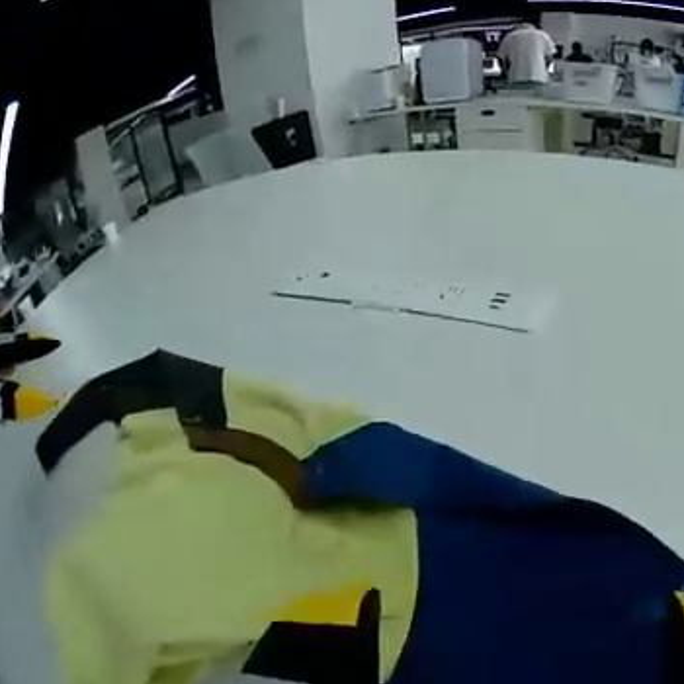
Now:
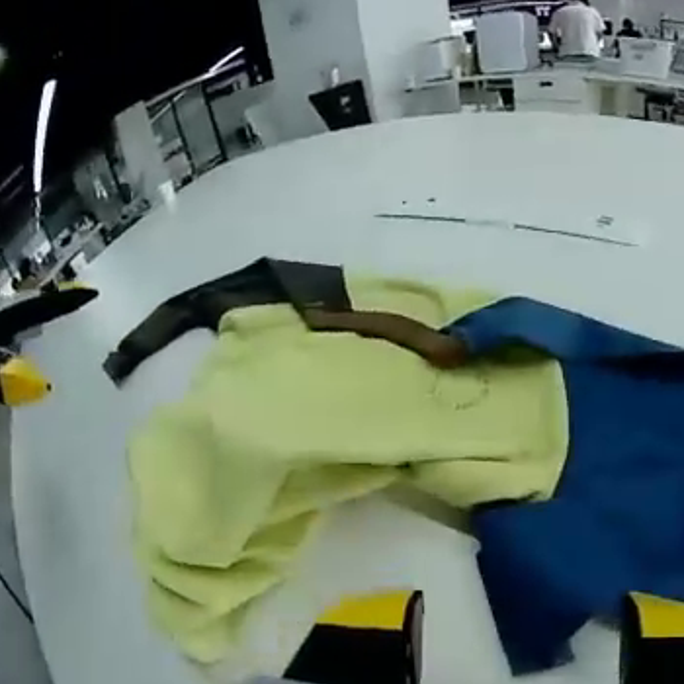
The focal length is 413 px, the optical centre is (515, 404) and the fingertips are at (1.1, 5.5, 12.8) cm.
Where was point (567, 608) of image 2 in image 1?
out of view
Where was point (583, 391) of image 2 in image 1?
[437, 547]
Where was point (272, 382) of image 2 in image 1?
[153, 516]
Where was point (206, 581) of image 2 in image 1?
out of view
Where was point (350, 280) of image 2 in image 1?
[227, 389]
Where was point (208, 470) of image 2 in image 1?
[101, 622]
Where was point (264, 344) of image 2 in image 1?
[153, 462]
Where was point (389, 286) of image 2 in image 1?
[261, 400]
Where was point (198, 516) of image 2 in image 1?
[104, 658]
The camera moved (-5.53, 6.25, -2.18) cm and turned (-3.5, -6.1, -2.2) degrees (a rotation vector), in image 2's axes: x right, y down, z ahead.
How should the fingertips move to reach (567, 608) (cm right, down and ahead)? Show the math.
Same point in image 1: out of view, so can't triangulate
Depth by eye ~ 13.3 cm
Right of the camera ~ 1.8 cm
Down from the camera ~ 7.2 cm
Offset = (right, down, depth) - fingertips = (1.8, 7.2, 13.3) - (1.1, 5.5, 12.8) = (0.7, 1.7, 0.5) cm
Between the fingers? maybe
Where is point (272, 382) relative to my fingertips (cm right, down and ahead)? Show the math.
Same point in image 1: (153, 516)
Lens distortion: too large to triangulate
Depth by eye ~ 23.9 cm
Right of the camera ~ -16.1 cm
Down from the camera ~ -1.5 cm
Offset = (right, down, depth) - fingertips = (-16.1, -1.5, 23.9) - (1.1, 5.5, 12.8) = (-17.2, -7.0, 11.1) cm
Between the fingers? no
